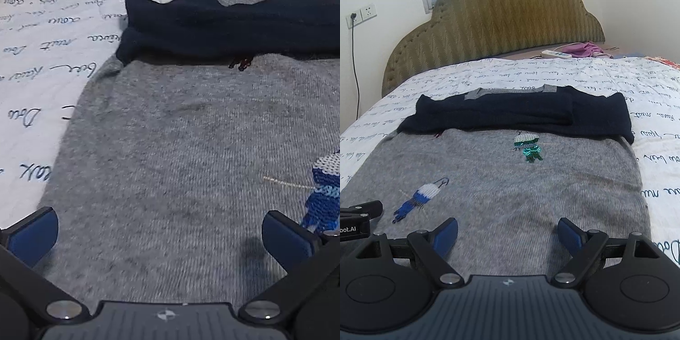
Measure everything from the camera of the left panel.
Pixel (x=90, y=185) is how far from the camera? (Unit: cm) 20.2 cm
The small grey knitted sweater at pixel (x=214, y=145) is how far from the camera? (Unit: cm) 21.1 cm
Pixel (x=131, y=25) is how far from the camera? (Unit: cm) 34.2 cm
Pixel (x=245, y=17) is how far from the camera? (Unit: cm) 30.0 cm
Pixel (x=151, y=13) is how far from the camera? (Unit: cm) 33.3 cm
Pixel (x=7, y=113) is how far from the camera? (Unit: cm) 27.3 cm
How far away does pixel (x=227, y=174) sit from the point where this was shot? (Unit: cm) 19.5 cm
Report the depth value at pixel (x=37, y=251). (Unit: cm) 11.9 cm
